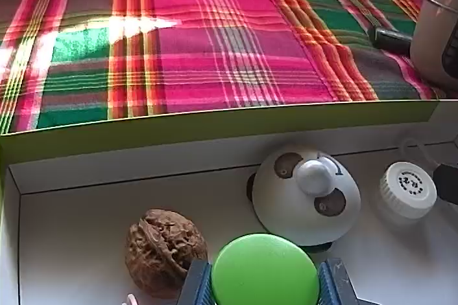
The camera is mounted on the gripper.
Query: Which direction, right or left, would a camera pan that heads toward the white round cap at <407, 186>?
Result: Right.
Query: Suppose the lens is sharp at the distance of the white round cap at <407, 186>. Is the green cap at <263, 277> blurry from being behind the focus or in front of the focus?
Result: In front of the focus.
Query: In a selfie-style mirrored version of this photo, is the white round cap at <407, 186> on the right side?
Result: No.
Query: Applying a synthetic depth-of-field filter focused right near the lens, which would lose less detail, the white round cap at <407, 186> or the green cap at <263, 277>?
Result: The green cap.
